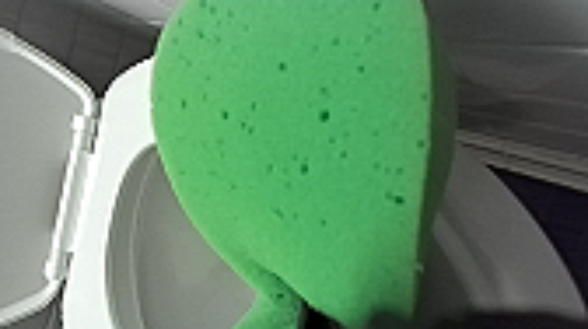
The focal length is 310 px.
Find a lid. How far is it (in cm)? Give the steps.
Pixel: (47, 106)
Opposite edges: (47, 57), (47, 302)
Size in pixels = 302 - 57 = 245 px
Real size: about 29.5 cm
Depth = focal length * real size / size in pixels = 310 * 29.5 / 245 = 37.3 cm
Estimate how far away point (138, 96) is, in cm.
32.7
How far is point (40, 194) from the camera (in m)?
0.363
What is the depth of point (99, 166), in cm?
35.9
